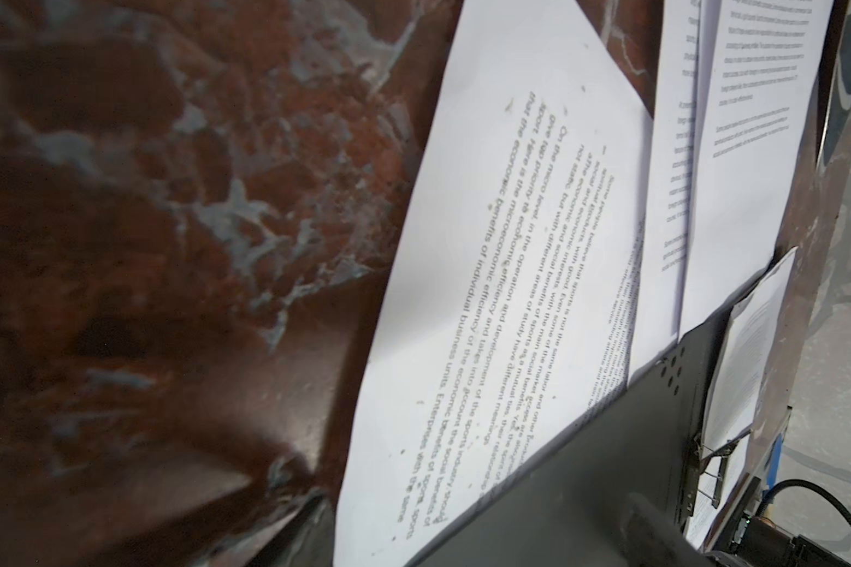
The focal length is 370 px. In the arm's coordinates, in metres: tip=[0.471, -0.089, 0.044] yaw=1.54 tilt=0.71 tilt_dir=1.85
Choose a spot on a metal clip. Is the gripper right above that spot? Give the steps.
Metal clip: pixel (699, 473)
Spot straight below the gripper: (414, 457)
Error right in the picture: about 0.266 m
Error up in the picture: about -0.138 m
Picture right, in the arm's axes = (cos(yaw), sin(yaw)) = (cos(1.54), sin(1.54)) = (0.031, 1.000)
Picture up, in the arm's axes = (-sin(yaw), cos(yaw)) = (-1.000, 0.031)
Move = error right * picture right + error up * picture up = 0.266 * (0.031, 1.000) + (-0.138) * (-1.000, 0.031) = (0.146, 0.262) m
Target = tip + move = (0.471, -0.089) + (0.146, 0.262) = (0.617, 0.173) m
Length of the move = sqrt(0.146^2 + 0.262^2) = 0.300 m
Lined up (within 0.02 m)? 0.300 >= 0.02, so no
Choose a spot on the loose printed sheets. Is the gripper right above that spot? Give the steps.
Loose printed sheets: pixel (495, 263)
Spot straight below the gripper: (414, 457)
Error right in the picture: about 0.031 m
Error up in the picture: about 0.055 m
Picture right, in the arm's axes = (cos(yaw), sin(yaw)) = (cos(1.54), sin(1.54)) = (0.031, 1.000)
Picture up, in the arm's axes = (-sin(yaw), cos(yaw)) = (-1.000, 0.031)
Move = error right * picture right + error up * picture up = 0.031 * (0.031, 1.000) + 0.055 * (-1.000, 0.031) = (-0.054, 0.033) m
Target = tip + move = (0.471, -0.089) + (-0.054, 0.033) = (0.417, -0.056) m
Length of the move = sqrt((-0.054)^2 + 0.033^2) = 0.063 m
Lined up (within 0.02 m)? 0.063 >= 0.02, so no
